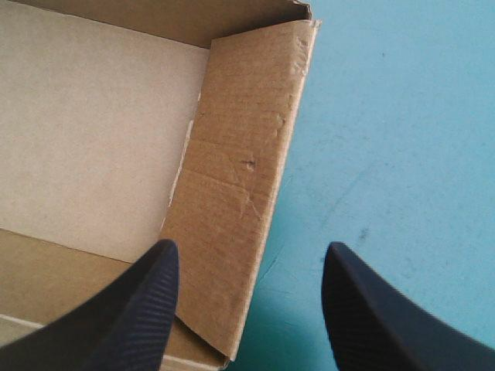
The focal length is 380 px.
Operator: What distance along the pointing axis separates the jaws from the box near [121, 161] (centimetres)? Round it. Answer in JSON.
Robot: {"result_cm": 18}
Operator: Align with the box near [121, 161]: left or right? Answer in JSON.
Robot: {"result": "left"}
